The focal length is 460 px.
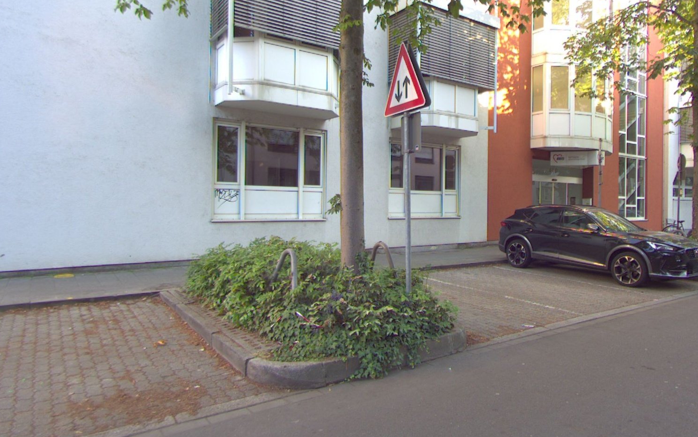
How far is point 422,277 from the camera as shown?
29.3 ft

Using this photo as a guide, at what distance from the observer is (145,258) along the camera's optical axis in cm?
941

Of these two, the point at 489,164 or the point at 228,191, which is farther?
the point at 489,164

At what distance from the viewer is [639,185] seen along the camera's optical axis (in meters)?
21.1

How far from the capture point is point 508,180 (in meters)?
15.7

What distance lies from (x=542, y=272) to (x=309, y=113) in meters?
6.38

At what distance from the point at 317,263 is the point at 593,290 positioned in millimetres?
5421

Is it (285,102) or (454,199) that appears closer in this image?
(285,102)

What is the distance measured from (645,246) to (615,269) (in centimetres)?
79

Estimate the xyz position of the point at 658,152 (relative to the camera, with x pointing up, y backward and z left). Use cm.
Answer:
(317, -2182, -1550)

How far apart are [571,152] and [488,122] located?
3.95m

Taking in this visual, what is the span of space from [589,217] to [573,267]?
1547 mm

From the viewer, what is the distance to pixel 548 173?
57.8ft

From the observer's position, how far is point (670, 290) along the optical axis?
810 cm

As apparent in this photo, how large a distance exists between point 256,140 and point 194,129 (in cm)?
490

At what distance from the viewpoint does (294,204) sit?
36.6 feet

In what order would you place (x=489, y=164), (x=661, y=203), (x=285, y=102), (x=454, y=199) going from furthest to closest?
(x=661, y=203)
(x=489, y=164)
(x=454, y=199)
(x=285, y=102)

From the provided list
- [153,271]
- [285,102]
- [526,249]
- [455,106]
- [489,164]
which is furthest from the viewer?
[489,164]

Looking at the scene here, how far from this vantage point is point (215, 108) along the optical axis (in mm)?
9968

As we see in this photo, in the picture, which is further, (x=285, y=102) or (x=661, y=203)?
(x=661, y=203)

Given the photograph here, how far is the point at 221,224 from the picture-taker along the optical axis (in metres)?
10.2

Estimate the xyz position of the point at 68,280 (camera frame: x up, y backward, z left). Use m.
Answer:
(-0.98, -8.04, 4.60)

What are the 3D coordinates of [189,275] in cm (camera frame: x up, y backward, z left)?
(-77, -674, 224)
